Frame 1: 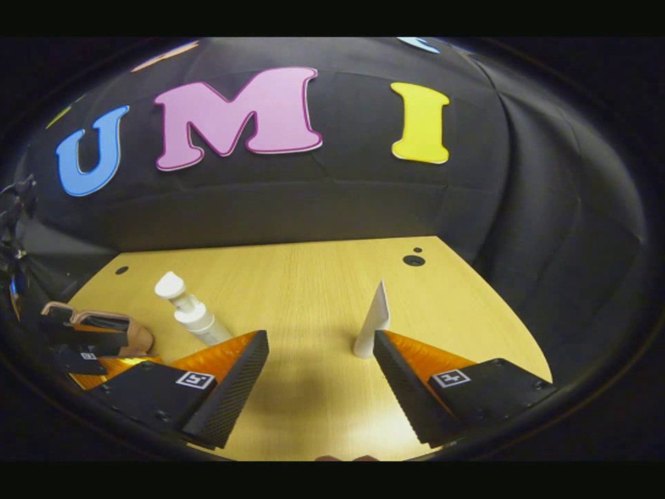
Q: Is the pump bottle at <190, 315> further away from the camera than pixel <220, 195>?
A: No
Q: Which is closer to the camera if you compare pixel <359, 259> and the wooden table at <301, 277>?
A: wooden table at <301, 277>
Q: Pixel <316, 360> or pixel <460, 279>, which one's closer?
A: pixel <316, 360>
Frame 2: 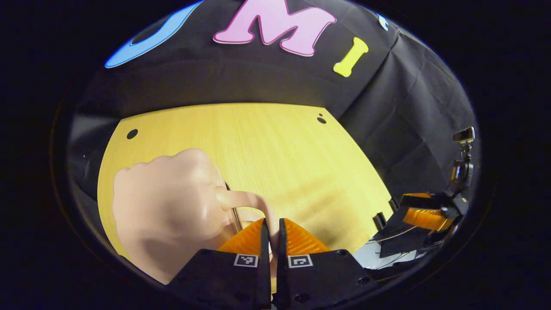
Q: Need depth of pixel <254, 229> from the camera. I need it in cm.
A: 11.3
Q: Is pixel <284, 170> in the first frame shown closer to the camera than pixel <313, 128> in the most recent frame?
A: Yes
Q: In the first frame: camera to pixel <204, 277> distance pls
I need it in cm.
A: 42.5
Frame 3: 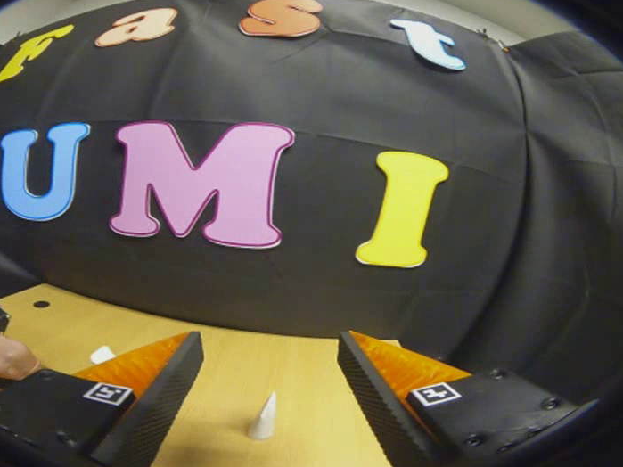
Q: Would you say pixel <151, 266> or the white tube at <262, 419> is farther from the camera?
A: pixel <151, 266>
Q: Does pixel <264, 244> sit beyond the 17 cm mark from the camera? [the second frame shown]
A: No
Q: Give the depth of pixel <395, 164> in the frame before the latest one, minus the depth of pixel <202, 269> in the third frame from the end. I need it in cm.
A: 26.9
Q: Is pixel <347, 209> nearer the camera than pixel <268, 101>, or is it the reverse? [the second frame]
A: pixel <347, 209>
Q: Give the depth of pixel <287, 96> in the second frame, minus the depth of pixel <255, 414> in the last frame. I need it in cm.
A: 17.8
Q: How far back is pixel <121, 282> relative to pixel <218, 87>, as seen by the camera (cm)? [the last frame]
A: 9.2
